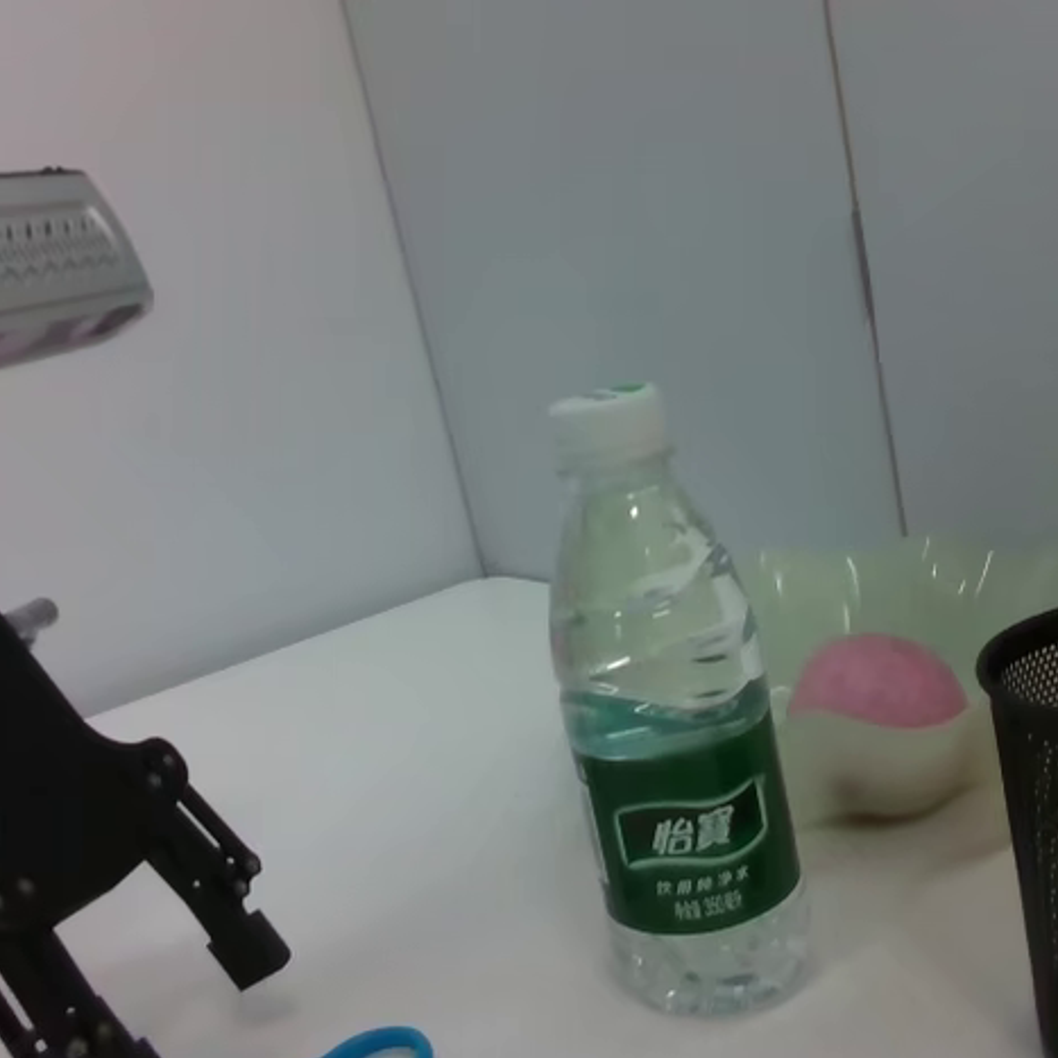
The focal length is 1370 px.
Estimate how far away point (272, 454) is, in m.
0.90
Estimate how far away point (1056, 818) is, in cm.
30.7
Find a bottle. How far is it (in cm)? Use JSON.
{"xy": [653, 637], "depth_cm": 36.6}
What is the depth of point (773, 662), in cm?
61.9
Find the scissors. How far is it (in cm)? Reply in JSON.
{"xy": [368, 1050], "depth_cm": 40.2}
